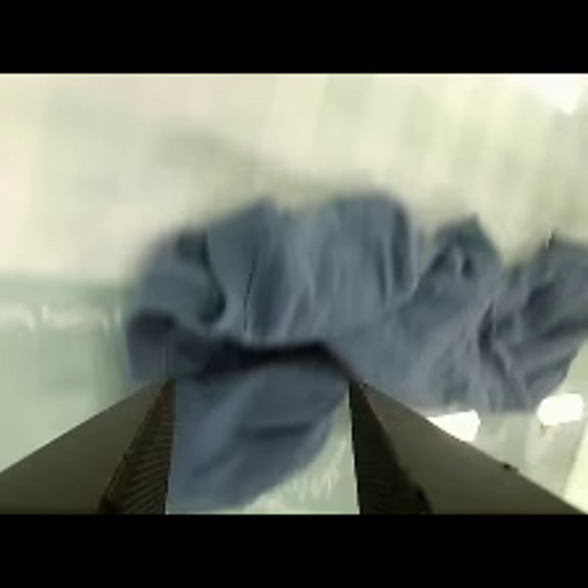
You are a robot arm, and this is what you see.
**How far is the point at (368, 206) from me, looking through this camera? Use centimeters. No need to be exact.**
approximately 40 cm

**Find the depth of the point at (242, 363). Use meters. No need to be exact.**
approximately 0.36 m

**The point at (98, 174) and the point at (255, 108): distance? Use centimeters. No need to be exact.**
approximately 10 cm

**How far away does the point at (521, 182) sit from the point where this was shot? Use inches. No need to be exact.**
approximately 22 in

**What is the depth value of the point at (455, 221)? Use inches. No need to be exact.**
approximately 20 in

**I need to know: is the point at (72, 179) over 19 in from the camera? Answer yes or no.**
no

